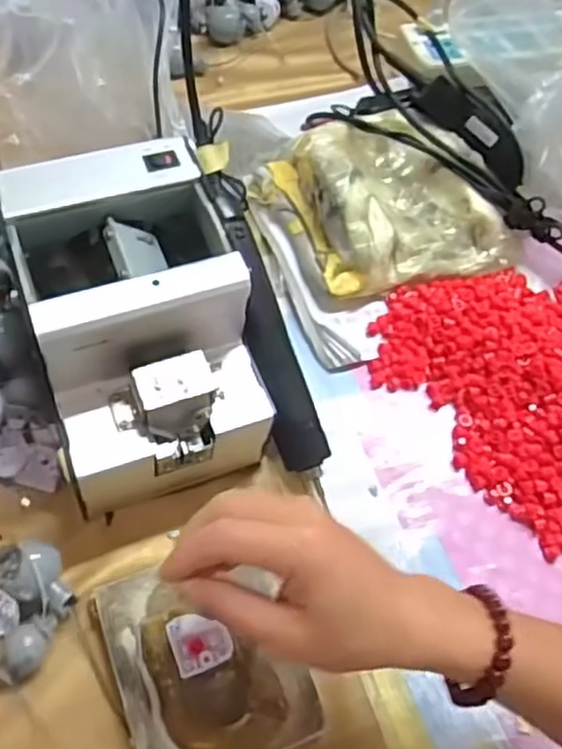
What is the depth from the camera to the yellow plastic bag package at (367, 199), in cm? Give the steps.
Edge pixels: (263, 206), (494, 207)
Physical span parallel to the image plane ≈ 19.1 cm
Span in the image = √((494 - 263)² + (207 - 206)²) = 231 px
Focal length ≈ 690 px
Depth = focal length × physical span / span in the image = 690 × 19.1 / 231 = 57.1 cm
